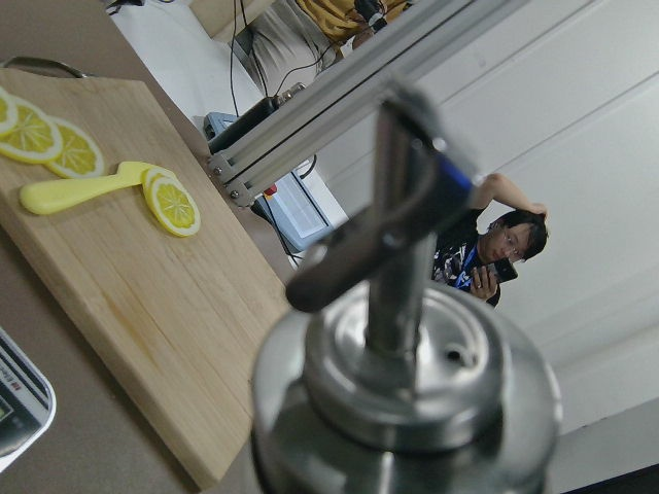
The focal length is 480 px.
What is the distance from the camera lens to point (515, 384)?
16.6cm

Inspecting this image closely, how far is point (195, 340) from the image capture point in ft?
1.205

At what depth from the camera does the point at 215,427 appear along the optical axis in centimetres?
33.7

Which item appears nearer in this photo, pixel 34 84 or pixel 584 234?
pixel 34 84

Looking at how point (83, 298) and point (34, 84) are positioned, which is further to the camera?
point (34, 84)

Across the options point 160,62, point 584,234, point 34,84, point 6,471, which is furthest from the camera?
point 584,234

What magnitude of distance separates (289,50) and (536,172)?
1.446 m

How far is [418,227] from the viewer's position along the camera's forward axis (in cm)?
12.9

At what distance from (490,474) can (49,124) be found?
0.361m

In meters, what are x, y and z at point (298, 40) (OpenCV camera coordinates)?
(-0.099, -0.625, 1.450)

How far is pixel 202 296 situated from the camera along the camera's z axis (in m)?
0.401

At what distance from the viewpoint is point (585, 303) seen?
7.778 ft

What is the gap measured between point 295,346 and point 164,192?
280 millimetres

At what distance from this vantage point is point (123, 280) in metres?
0.338

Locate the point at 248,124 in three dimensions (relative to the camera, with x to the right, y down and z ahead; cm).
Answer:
(-11.1, -16.4, 64.2)

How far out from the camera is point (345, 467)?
0.149 m

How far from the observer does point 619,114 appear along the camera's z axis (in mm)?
2169

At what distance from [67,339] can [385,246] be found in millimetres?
251

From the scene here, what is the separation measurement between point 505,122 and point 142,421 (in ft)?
7.559

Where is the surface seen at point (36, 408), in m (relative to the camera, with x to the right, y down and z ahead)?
(-0.148, 0.082, 0.239)

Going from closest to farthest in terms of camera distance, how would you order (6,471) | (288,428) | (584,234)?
(288,428) → (6,471) → (584,234)

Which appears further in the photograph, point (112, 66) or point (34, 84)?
point (112, 66)

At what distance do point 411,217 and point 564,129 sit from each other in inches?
95.48
